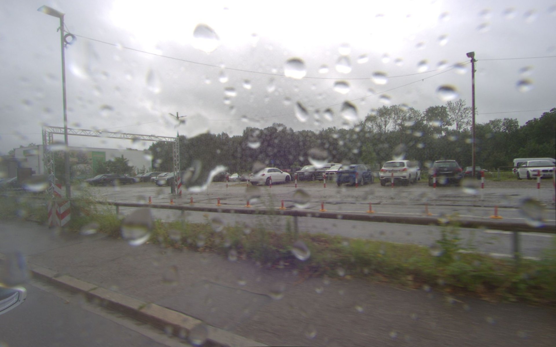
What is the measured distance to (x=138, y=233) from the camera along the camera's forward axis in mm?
6705

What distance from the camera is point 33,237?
7.81m

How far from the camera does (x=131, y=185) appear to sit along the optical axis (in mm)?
33037

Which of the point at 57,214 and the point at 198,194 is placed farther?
the point at 198,194

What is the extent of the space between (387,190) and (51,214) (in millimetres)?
14250

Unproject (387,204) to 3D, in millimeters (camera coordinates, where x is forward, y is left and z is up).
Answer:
(10741, -4121, -913)

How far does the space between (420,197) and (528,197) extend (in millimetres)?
3585

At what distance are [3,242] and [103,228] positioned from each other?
234 centimetres

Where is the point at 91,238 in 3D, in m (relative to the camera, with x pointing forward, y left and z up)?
(7.09, 4.66, -1.43)

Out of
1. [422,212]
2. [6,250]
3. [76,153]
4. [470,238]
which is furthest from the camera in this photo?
[76,153]

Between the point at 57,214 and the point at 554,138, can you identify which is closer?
the point at 57,214

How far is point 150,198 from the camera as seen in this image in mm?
14168

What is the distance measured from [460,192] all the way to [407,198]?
3.80 m

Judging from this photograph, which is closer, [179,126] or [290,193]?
[290,193]

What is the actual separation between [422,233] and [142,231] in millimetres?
6205

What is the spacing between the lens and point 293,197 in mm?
14040

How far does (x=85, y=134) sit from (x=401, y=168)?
56.7ft

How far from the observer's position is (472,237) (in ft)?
17.9

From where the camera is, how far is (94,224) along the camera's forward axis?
26.1 feet

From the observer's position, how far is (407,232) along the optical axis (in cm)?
600

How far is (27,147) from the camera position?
63604 millimetres

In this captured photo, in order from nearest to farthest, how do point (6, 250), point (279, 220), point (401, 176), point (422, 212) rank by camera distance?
point (279, 220)
point (6, 250)
point (422, 212)
point (401, 176)

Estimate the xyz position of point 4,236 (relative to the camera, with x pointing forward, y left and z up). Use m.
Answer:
(7.69, 7.42, -1.50)
